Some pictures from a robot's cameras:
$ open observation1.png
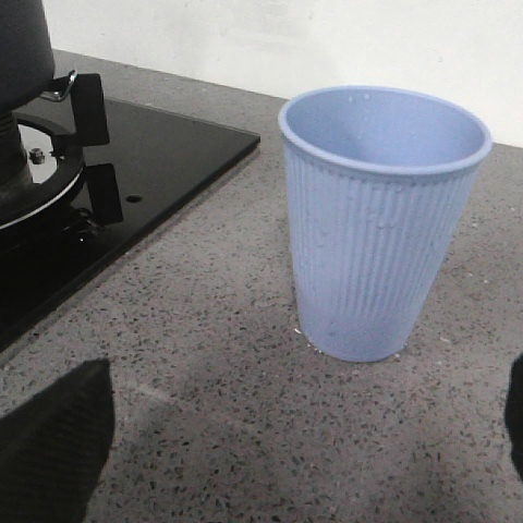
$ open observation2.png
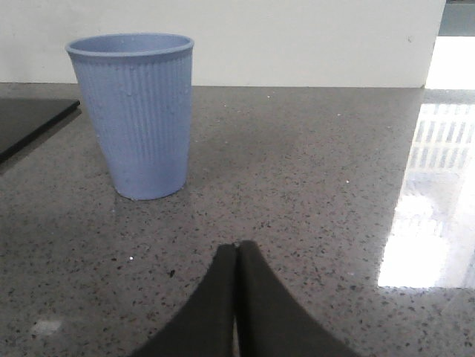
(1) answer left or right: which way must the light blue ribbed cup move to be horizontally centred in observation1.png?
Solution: left
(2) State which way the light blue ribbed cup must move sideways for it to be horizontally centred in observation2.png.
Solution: right
